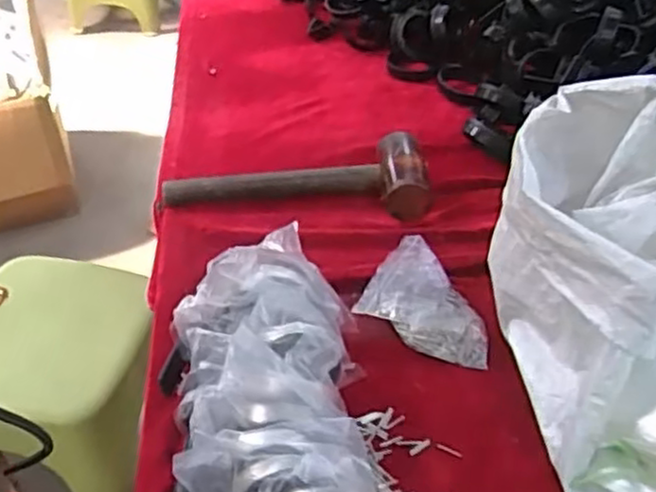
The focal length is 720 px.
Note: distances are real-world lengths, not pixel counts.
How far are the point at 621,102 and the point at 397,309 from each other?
0.275 metres

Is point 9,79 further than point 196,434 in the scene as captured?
Yes

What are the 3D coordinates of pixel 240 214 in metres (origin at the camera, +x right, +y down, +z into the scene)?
(-0.097, -0.035, 0.790)

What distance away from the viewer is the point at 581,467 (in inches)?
21.18

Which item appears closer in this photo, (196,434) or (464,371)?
(196,434)

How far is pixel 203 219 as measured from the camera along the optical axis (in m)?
0.784

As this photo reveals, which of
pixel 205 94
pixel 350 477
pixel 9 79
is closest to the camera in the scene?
pixel 350 477

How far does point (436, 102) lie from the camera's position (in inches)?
38.29

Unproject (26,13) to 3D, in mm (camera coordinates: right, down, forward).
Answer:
(-796, -615, 1859)

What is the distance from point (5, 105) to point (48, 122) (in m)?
0.103

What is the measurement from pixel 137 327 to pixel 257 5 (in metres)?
0.578

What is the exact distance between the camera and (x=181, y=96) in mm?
998

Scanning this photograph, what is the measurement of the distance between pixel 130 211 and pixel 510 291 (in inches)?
63.27

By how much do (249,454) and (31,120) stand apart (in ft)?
4.646

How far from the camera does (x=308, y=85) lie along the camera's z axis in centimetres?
101.1

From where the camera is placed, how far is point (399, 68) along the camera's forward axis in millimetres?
1022

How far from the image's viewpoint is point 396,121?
943 millimetres

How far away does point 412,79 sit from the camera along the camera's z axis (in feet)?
3.335

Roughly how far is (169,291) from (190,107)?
36.0 centimetres

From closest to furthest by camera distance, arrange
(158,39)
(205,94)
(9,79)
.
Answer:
(205,94) → (9,79) → (158,39)

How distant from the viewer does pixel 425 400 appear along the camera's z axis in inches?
24.09

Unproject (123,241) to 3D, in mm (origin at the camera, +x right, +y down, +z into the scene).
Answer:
(-574, -12, 1987)
